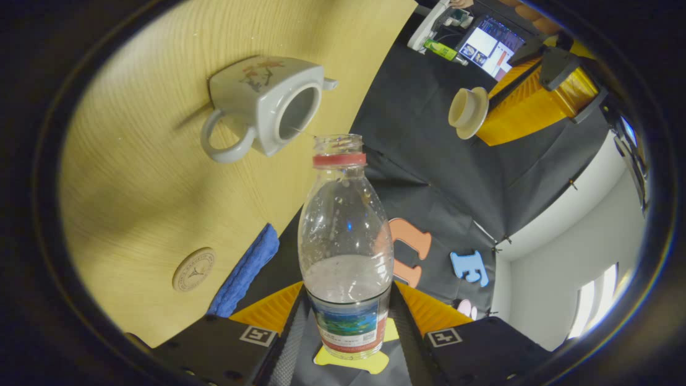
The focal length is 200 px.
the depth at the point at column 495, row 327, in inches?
About 2.1 in.
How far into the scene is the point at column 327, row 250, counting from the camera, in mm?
About 100 mm.
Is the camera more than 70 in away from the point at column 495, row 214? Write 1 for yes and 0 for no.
0
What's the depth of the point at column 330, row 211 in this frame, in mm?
About 102 mm.
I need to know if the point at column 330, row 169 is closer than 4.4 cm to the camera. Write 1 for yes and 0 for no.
0
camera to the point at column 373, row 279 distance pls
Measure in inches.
About 3.9 in.
